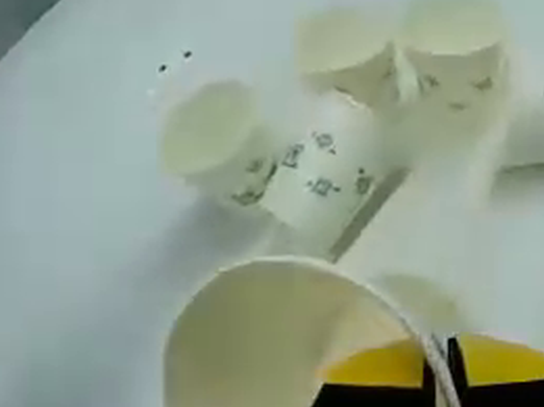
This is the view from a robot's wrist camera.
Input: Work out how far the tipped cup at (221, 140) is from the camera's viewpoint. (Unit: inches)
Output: 10.7
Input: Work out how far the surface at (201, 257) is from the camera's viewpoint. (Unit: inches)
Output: 13.4
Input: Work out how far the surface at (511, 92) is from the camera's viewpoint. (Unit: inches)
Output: 11.5
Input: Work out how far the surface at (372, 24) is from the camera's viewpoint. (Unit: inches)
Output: 10.6
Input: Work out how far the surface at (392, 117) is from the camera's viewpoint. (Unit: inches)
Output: 12.5
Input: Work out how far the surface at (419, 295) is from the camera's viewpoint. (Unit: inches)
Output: 10.1
